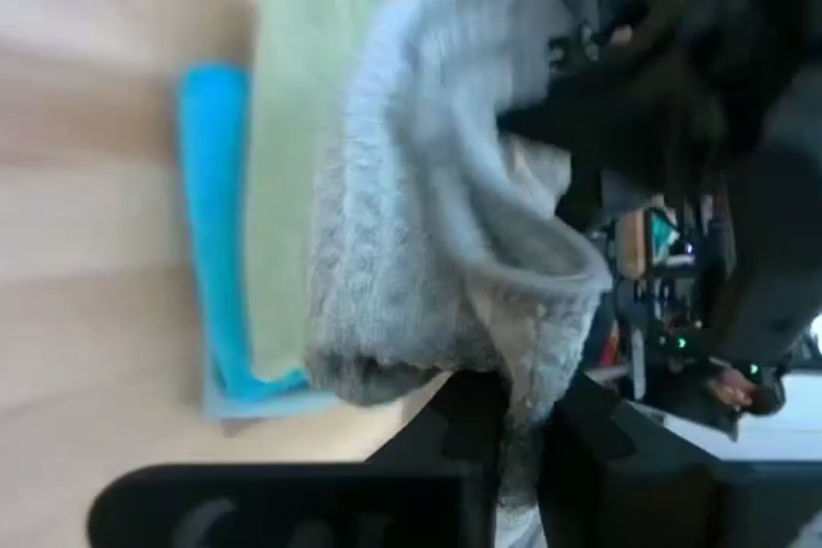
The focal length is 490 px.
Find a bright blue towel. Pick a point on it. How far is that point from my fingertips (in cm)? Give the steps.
Where the fingertips would meet: at (506, 365), depth ≈ 11.0 cm
Bright blue towel: at (215, 86), depth ≈ 22.1 cm
Forward = object depth - fingertip depth = 22.1 - 11.0 = 11.1 cm
Right of the fingertips ≈ -12.1 cm
Down from the fingertips ≈ -10.6 cm
Total distance = √(forward² + right² + down²) = √(11.1² + (-12.1)² + (-10.6)²) = 19.5 cm
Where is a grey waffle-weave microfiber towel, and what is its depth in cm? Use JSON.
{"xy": [458, 282], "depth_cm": 9.5}
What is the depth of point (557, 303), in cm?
8.1
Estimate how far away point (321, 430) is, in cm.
30.0
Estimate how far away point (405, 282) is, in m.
0.099
